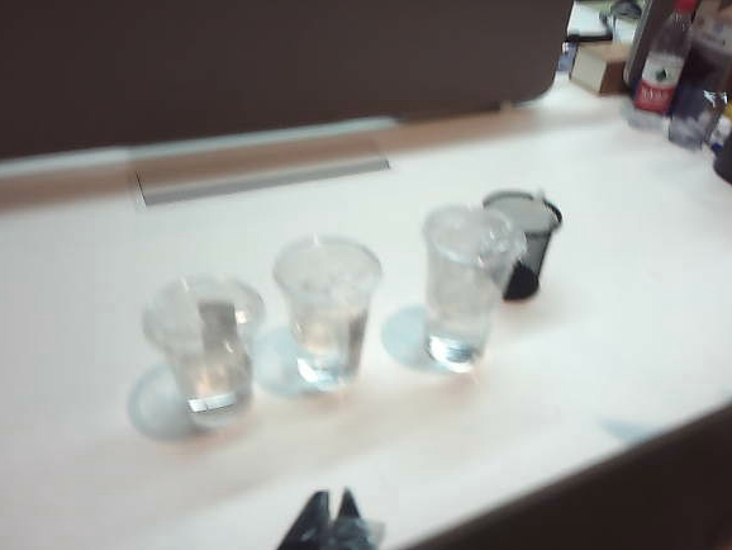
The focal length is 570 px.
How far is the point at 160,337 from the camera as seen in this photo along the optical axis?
45.9 cm

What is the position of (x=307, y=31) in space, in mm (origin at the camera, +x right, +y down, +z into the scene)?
(-88, -369, 883)

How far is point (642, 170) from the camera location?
0.983m

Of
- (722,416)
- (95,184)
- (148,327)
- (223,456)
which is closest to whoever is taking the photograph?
(148,327)

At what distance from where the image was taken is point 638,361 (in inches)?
24.02

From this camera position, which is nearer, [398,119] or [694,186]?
[694,186]

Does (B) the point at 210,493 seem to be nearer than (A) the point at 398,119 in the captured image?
Yes

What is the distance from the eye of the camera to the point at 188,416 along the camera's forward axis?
530mm

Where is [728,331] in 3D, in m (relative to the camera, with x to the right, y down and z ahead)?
(0.424, 0.066, 0.657)

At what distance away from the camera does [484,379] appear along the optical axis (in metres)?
0.581

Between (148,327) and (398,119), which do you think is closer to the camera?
(148,327)

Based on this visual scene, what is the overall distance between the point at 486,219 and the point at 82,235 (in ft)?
1.696

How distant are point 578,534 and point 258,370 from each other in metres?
0.965

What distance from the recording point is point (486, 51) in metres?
1.038

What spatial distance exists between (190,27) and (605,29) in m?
0.995

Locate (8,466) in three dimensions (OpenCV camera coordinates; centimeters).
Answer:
(-29.3, 15.8, 48.3)

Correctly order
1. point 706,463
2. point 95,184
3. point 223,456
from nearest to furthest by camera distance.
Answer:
point 223,456 < point 95,184 < point 706,463

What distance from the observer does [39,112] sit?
81.4cm

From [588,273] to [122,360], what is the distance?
1.833 ft

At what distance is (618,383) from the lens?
0.585m

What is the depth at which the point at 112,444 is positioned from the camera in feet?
1.656

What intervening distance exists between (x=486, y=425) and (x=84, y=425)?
14.28 inches

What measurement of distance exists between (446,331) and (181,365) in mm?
246
